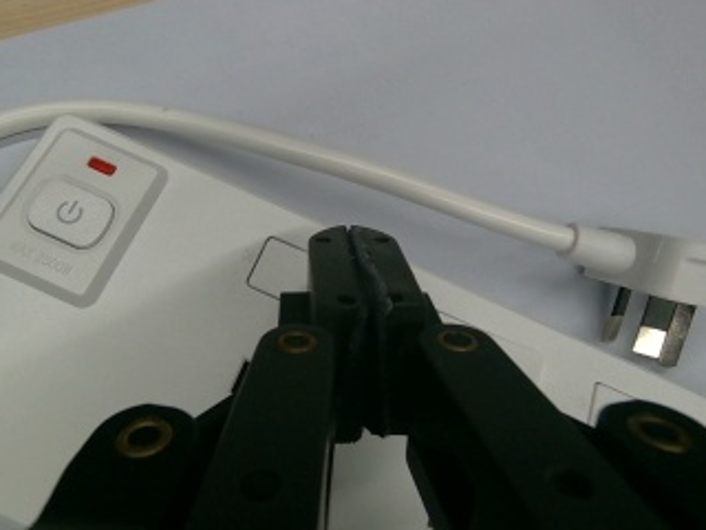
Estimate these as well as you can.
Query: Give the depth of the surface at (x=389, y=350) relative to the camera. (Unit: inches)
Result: 3.1in
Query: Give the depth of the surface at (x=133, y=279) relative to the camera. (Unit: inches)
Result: 4.2in
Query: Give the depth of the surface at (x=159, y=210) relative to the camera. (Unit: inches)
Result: 4.4in
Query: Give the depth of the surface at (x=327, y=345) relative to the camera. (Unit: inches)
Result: 2.8in
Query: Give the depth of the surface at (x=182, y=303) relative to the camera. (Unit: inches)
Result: 4.2in
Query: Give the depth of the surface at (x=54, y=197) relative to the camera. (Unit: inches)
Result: 4.2in
